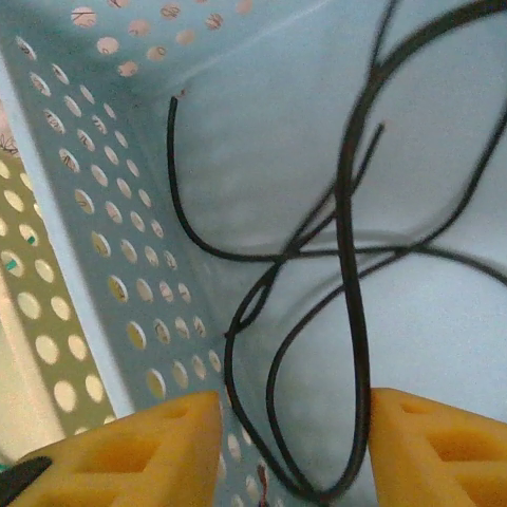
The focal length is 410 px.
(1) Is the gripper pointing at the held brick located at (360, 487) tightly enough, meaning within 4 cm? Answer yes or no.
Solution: There isn't a held brick in this view.
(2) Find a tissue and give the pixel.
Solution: No tissue in view, so I can't say.
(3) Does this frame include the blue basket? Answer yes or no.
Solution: Yes.
